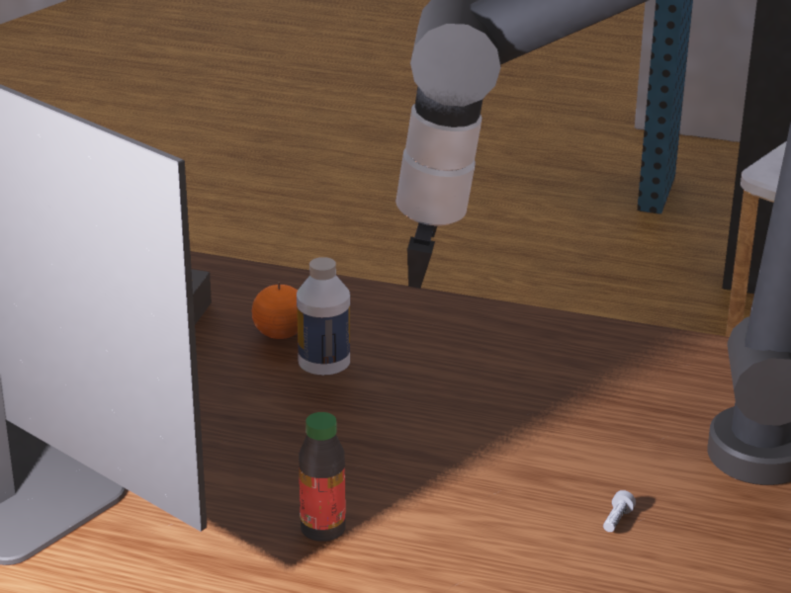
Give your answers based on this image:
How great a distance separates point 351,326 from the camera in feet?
6.864

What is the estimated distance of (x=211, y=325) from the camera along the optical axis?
6.863ft

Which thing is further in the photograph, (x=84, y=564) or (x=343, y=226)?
(x=343, y=226)

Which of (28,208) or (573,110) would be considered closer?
(28,208)

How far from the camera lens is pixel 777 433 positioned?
5.951ft

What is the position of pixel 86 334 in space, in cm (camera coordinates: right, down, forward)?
(-28.4, 3.5, 157.8)

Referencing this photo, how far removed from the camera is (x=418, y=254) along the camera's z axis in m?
1.691

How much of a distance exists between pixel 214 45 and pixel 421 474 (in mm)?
3085

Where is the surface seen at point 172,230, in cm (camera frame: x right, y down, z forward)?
(-18.6, -5.5, 143.1)

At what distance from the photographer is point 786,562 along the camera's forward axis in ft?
5.621

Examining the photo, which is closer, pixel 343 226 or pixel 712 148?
pixel 343 226

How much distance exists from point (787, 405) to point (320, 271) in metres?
0.538

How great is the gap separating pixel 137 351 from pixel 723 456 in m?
0.660

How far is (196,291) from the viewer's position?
2078 mm

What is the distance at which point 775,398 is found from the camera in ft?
5.818

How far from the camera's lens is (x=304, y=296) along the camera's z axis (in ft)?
6.440

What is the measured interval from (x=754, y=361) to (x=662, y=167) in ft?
6.994

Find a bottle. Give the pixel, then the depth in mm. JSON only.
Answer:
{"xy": [321, 479], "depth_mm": 1697}
